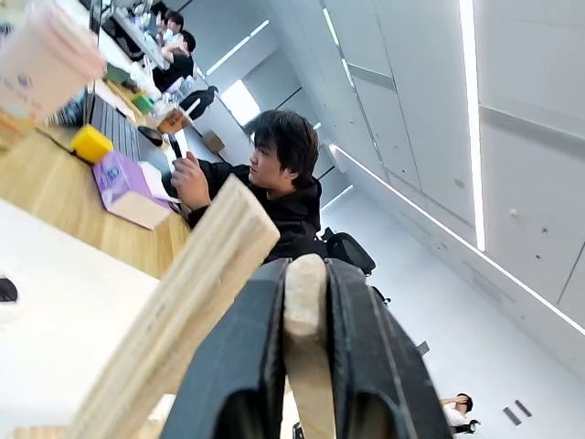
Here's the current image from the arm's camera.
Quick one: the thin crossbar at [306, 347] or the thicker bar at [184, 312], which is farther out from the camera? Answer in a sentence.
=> Looking at the thicker bar at [184, 312] and the thin crossbar at [306, 347], the one further back is the thicker bar.
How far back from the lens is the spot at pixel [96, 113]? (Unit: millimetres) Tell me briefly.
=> The depth of the spot at pixel [96, 113] is 624 mm.
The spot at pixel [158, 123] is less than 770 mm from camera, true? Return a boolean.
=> false
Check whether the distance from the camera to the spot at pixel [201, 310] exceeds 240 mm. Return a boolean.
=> false
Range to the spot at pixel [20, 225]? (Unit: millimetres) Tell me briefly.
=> The depth of the spot at pixel [20, 225] is 301 mm.
